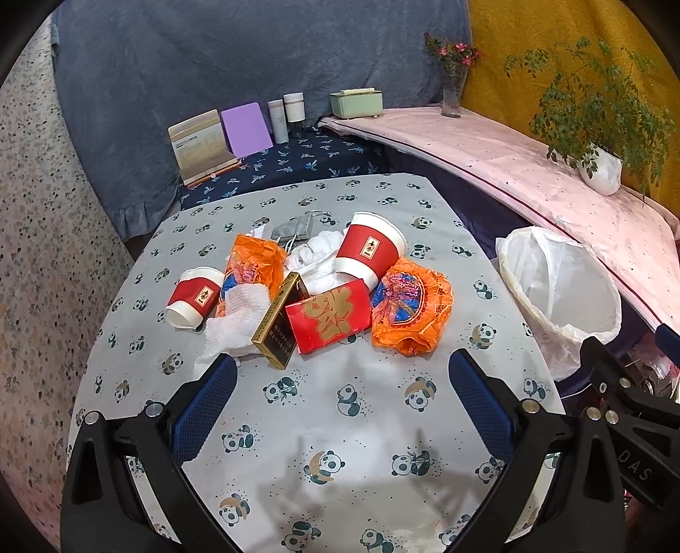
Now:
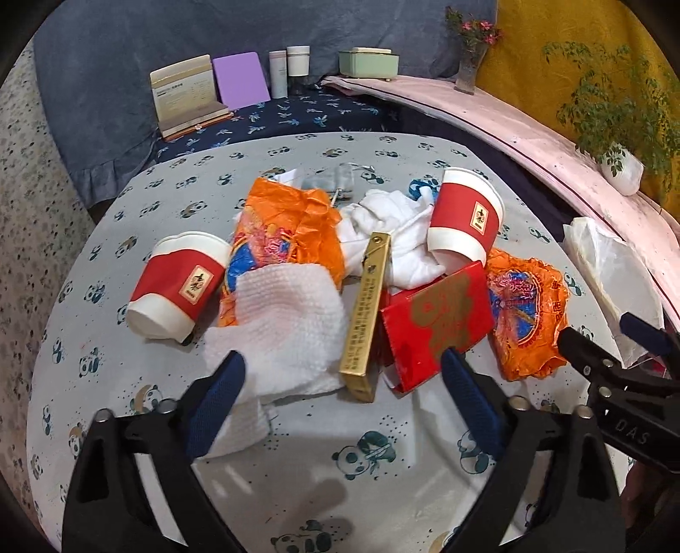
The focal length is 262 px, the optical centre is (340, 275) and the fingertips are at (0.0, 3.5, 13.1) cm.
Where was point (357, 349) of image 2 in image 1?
[261, 331]
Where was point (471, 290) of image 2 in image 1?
[351, 297]
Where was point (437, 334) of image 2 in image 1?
[322, 323]
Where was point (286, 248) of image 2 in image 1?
[253, 276]
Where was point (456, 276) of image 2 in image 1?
[338, 289]
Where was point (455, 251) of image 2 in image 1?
[346, 272]
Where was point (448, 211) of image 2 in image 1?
[347, 245]
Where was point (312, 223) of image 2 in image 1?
[266, 260]
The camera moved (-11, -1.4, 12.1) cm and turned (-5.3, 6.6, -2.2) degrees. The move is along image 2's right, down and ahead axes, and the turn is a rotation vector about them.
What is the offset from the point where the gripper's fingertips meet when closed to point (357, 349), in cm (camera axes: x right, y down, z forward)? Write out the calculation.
Same point in image 1: (261, 331)
Lens distortion: small
Corrected for the turn = (261, 331) rotated by (5.3, -6.6, 2.2) degrees = (227, 304)
Parallax in x = 227 - 357 = -130 px
Pixels from centre = 227 - 340 = -113 px
Depth = (focal length * move right - pixels from centre * move ahead) / parallax = (262 * (-11) - (-113) * 12.1) / (-130) = (-2882 - (-1367.3)) / (-130) = -1514.7 / (-130) = 11.7 cm
Right of the camera = (x - centre x) * depth / focal length = (357 - 340) * 11.7 / 262 = 0.8 cm
Down from the camera = (y - centre y) * depth / focal length = (349 - 275) * 11.7 / 262 = 3.3 cm
From the fingertips = (right, down, depth) - fingertips = (0.8, 3.3, 11.7) - (0.0, 3.5, 13.1) = (0.8, -0.2, -1.4) cm
Between the fingers? yes
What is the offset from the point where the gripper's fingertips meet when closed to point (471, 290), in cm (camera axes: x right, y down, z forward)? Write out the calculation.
Same point in image 1: (351, 297)
Lens distortion: too large to triangulate
Depth by eye ~ 16.2 cm
Right of the camera ~ 8.9 cm
Down from the camera ~ 1.0 cm
From the fingertips = (right, down, depth) - fingertips = (8.9, 1.0, 16.2) - (0.0, 3.5, 13.1) = (8.9, -2.5, 3.1) cm
Between the fingers? no
